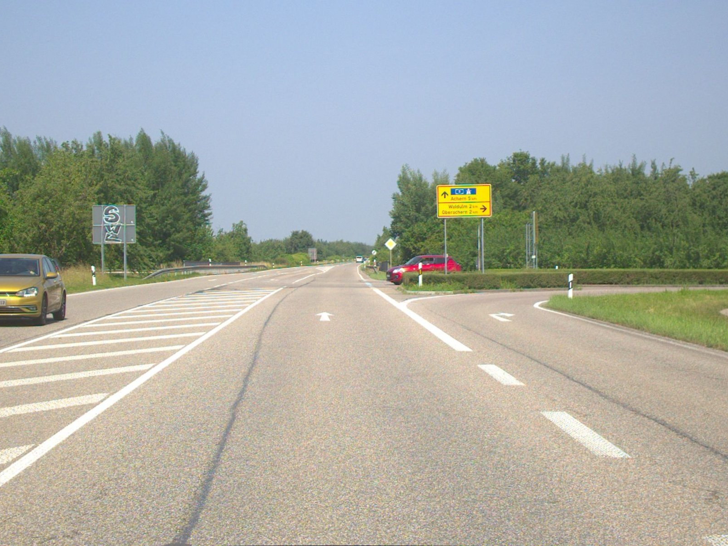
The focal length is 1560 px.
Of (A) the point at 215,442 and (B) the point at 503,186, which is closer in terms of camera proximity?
(A) the point at 215,442

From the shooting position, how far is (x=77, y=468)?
10.6 meters

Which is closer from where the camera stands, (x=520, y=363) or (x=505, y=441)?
(x=505, y=441)

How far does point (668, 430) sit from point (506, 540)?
17.4 feet

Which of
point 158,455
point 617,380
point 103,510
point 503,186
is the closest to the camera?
point 103,510

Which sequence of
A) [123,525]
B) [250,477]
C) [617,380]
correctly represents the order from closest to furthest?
[123,525] → [250,477] → [617,380]

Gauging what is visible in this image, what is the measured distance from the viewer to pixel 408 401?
1546 centimetres

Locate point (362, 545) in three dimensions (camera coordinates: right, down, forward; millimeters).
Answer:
(-6, 1384, 7989)

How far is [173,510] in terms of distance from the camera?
9047mm

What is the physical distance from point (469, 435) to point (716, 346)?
44.0ft

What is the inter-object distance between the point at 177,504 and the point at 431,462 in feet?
8.06

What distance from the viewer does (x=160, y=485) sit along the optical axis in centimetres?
1003

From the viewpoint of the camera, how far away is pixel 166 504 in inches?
366

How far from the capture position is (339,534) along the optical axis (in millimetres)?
8282

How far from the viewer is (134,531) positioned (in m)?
8.31

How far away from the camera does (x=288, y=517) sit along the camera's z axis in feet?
28.9

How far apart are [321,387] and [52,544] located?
8.92 metres

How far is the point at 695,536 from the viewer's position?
840 cm

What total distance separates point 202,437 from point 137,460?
1.31 m

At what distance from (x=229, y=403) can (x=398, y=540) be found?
7.16 metres

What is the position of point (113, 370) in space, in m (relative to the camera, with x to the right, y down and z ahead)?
(-3.06, 1.18, 18.95)

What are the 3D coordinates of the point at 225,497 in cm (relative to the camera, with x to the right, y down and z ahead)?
(-84, 135, 942)

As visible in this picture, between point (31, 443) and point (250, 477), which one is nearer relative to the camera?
point (250, 477)
